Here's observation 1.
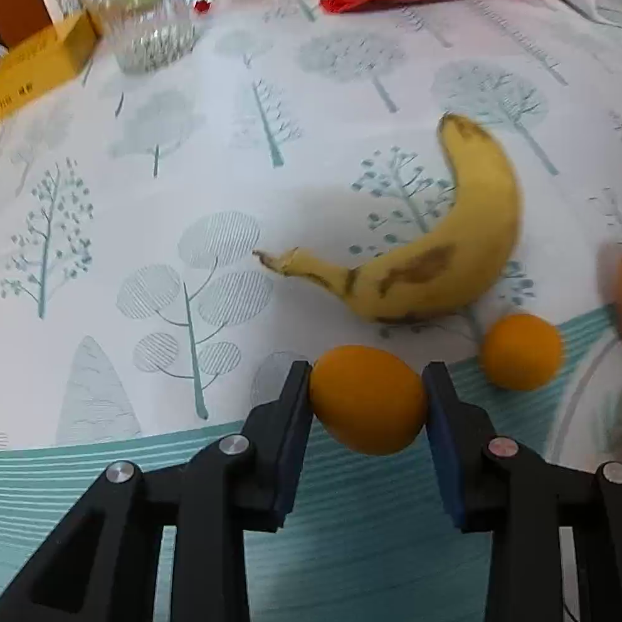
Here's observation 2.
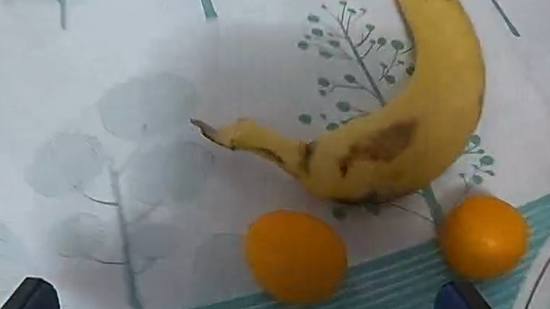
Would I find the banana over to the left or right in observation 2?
right

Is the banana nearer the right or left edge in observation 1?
right

